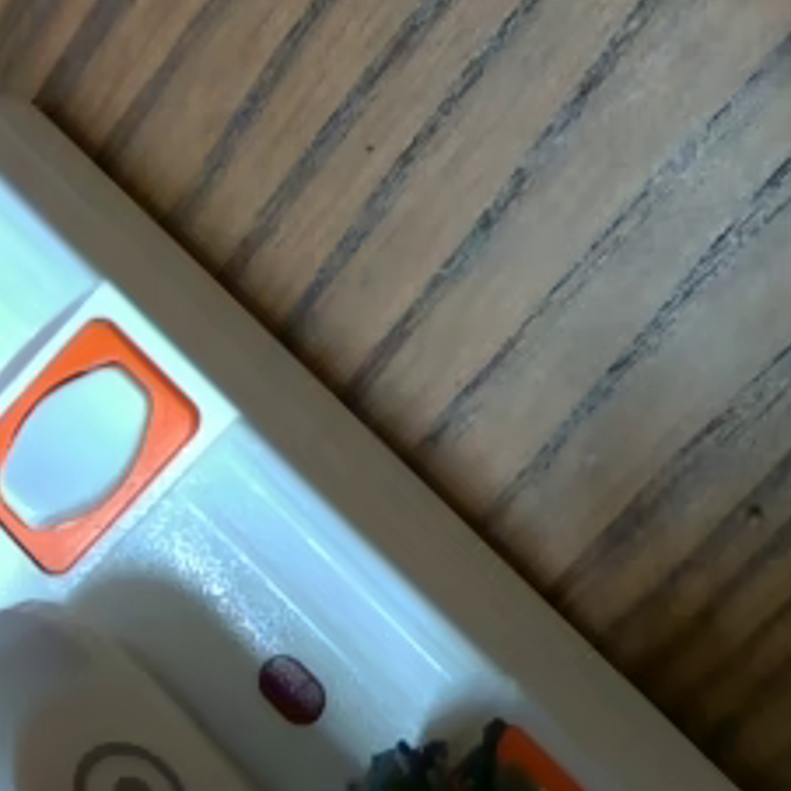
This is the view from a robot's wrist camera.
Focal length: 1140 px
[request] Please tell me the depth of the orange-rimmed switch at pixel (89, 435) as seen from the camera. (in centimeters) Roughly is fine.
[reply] 11
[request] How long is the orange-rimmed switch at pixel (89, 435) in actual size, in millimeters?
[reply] 22
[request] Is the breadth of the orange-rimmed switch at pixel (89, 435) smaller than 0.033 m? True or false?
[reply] true
